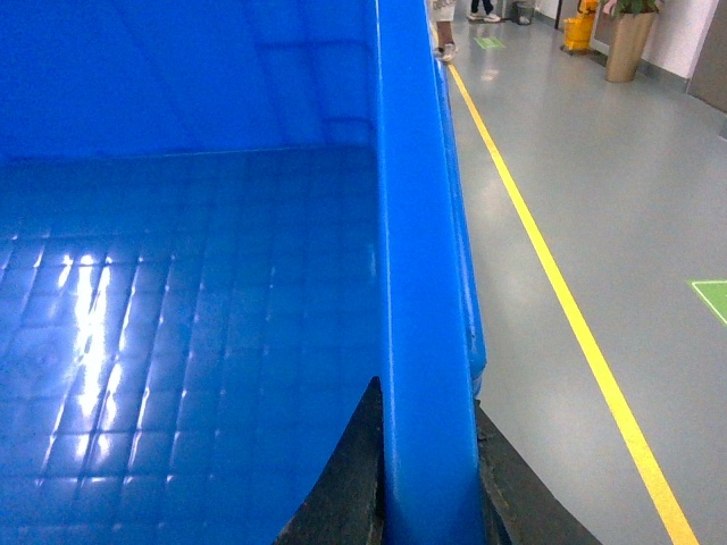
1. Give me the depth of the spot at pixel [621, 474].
~1206 mm
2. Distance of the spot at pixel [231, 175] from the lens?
~309 mm
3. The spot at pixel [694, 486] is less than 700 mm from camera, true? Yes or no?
No
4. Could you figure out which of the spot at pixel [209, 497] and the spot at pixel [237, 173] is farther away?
The spot at pixel [237, 173]
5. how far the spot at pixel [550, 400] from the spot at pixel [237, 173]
~1346 mm
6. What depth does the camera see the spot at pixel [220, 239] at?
~290 mm
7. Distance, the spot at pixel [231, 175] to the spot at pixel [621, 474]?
~1314 mm
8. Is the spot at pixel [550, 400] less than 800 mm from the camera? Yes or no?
No
